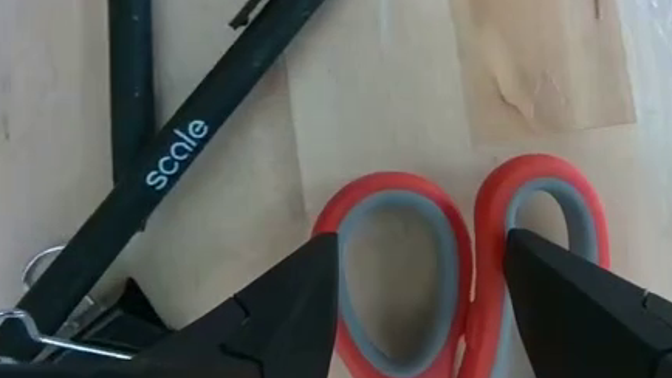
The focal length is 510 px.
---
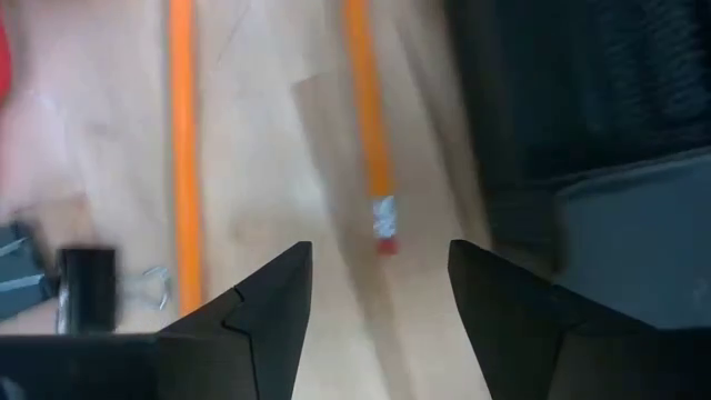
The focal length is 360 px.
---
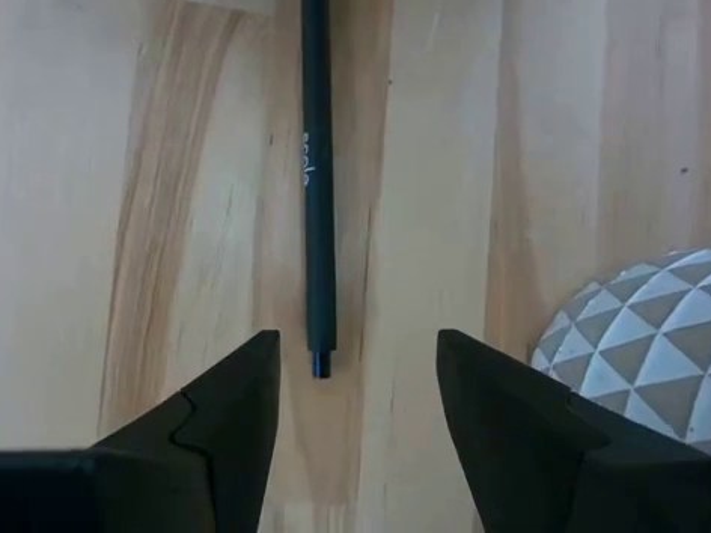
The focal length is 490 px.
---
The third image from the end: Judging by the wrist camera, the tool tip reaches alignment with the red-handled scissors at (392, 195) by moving up.
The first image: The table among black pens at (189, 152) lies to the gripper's left.
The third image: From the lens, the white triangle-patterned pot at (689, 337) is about 4.9 in away.
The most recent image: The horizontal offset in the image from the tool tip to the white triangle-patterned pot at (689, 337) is 3.4 in right.
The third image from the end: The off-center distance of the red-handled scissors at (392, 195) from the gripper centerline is 0.4 in left.
